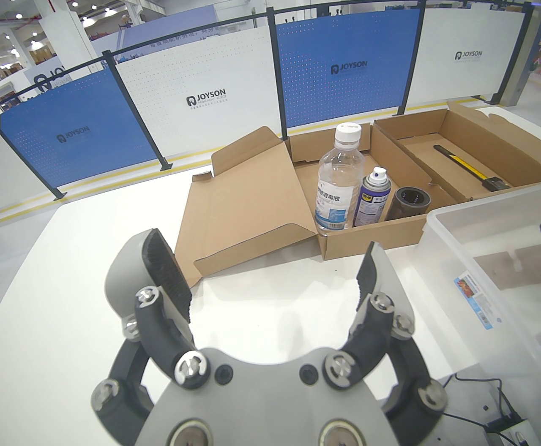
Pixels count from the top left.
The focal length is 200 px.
The black cylinder: how wide? (in inches)
2.2 inches

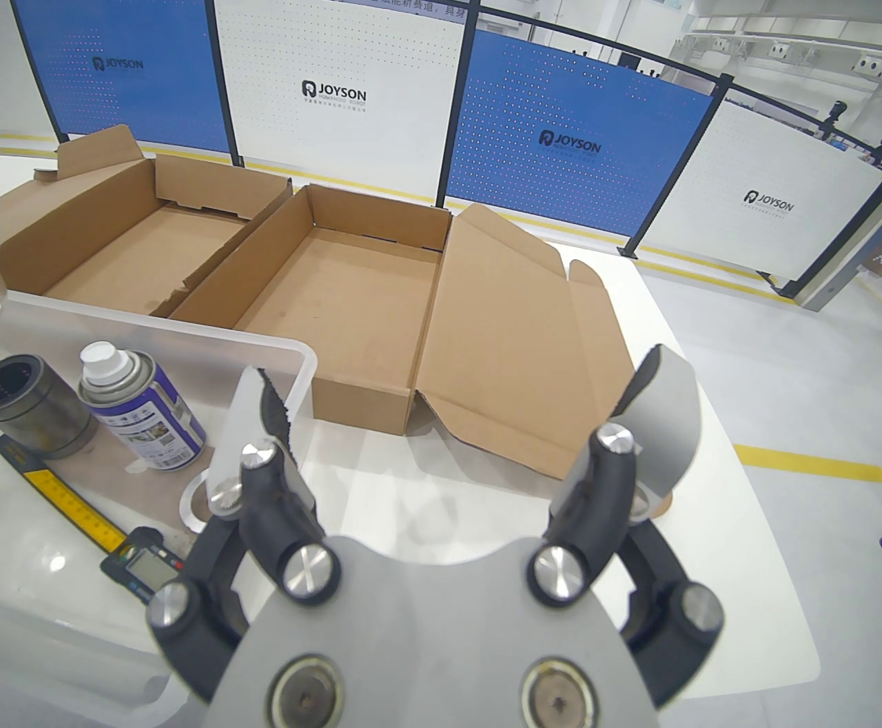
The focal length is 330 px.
The blue-labelled spray can: how wide? (in inches)
1.8 inches

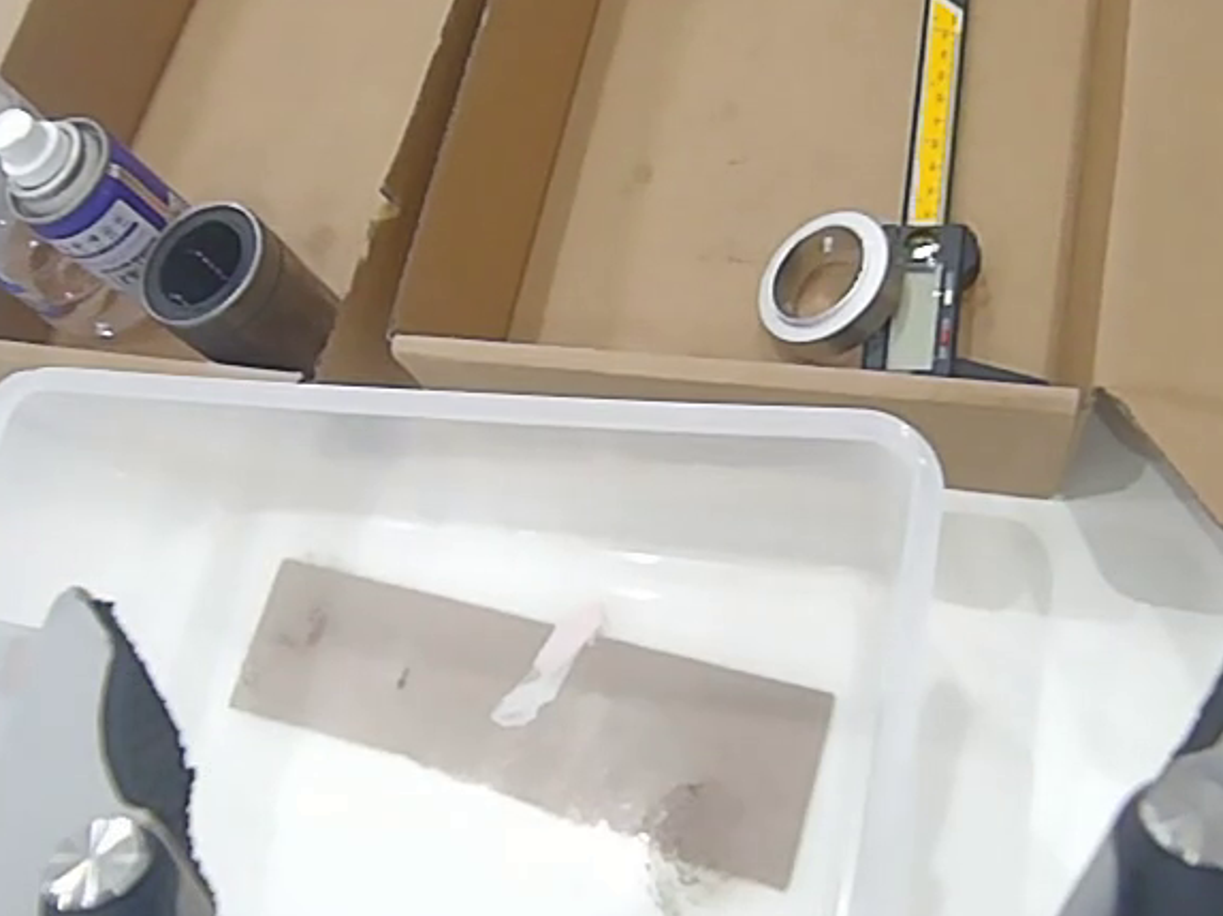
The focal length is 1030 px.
The flat brown card strip: how wide? (in inches)
2.3 inches

